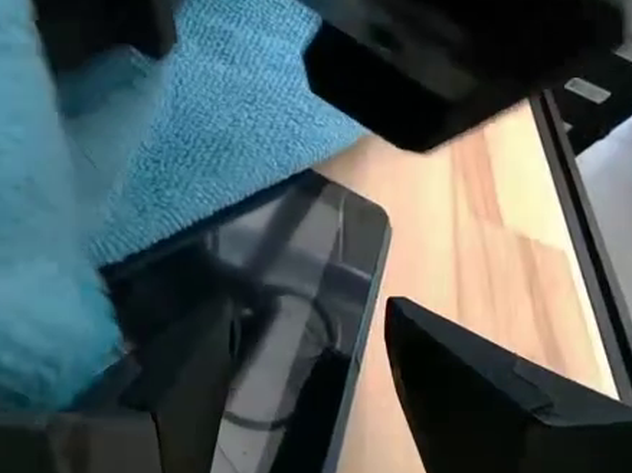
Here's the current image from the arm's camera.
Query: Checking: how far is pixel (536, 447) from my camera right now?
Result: 0.058 metres or so.
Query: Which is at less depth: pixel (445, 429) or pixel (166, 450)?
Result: pixel (166, 450)
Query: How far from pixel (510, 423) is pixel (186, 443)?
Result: Roughly 0.046 metres in a straight line.
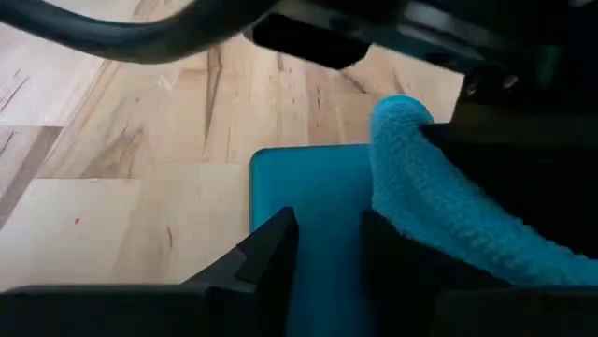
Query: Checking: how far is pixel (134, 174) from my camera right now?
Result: 0.127 metres or so.
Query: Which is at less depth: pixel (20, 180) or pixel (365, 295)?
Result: pixel (365, 295)
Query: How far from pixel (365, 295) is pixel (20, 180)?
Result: Roughly 0.142 metres in a straight line.
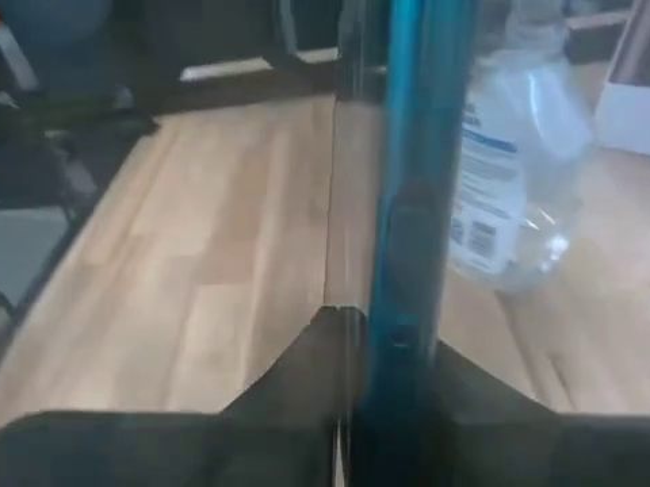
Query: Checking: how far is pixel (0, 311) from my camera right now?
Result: 0.339 metres or so.
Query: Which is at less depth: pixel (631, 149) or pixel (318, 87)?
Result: pixel (631, 149)
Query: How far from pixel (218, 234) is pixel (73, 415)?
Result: Roughly 0.375 metres in a straight line.
